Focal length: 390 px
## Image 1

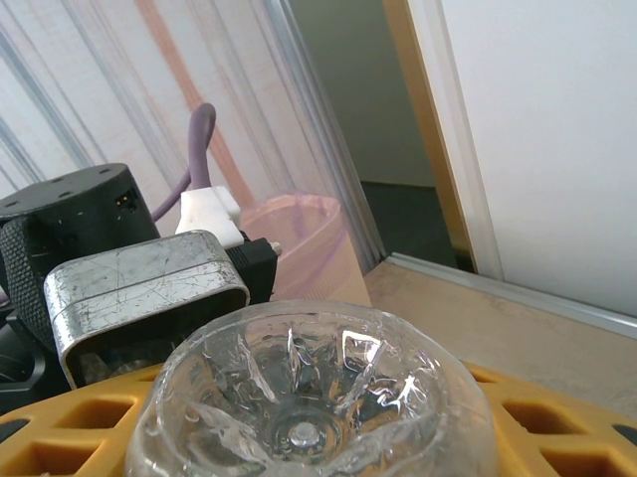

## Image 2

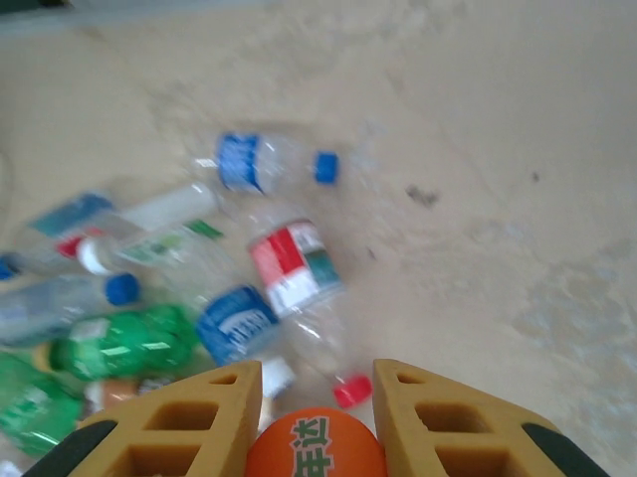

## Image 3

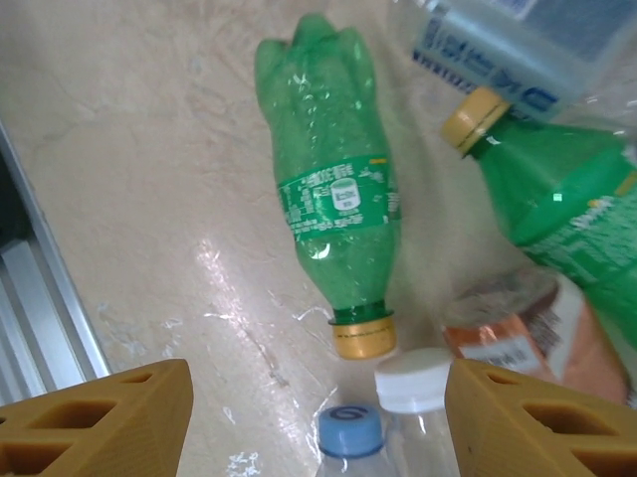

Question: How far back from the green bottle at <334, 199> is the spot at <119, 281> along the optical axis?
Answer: Depth difference is 3.2 in.

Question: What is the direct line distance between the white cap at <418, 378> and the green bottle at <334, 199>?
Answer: I'd say 3.3 in.

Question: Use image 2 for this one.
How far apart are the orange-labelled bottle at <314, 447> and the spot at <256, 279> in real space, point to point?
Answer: About 12.9 in, straight-line.

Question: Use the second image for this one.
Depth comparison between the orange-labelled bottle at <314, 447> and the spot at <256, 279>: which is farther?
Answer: Looks like the spot at <256, 279>.

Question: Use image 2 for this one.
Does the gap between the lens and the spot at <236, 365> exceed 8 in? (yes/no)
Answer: no

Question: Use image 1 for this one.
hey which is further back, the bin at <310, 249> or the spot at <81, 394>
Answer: the bin at <310, 249>

